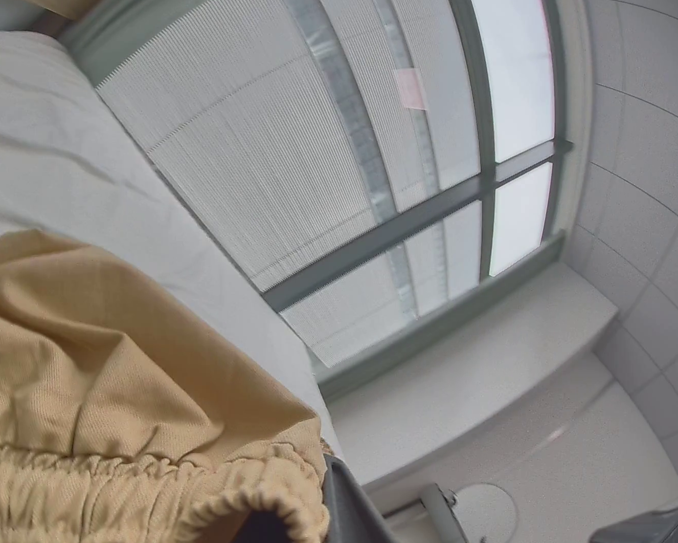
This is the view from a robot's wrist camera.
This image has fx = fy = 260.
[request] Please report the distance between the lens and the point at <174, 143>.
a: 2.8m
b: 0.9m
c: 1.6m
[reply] b
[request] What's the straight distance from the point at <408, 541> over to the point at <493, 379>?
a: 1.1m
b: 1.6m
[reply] b
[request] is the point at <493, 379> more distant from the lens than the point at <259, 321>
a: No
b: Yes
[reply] b
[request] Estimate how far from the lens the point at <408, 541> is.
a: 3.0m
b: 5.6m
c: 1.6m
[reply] c
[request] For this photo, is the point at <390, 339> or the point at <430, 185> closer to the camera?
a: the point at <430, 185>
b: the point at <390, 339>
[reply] a
